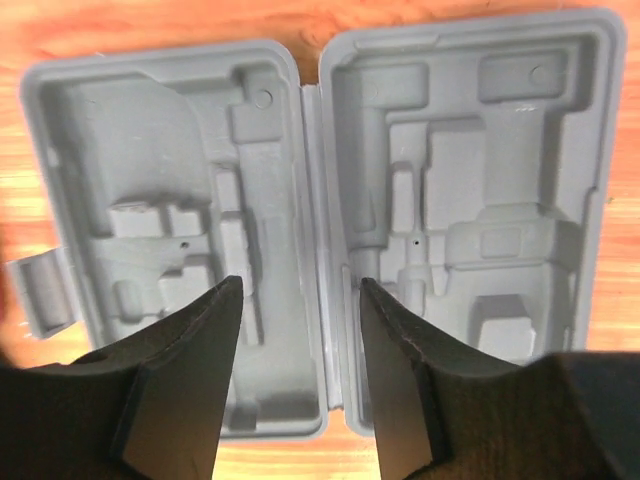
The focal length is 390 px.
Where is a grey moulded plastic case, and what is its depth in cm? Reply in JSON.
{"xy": [438, 170], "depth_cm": 17.4}
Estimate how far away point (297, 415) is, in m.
0.218
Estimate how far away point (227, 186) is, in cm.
18.9
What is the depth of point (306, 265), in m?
0.188
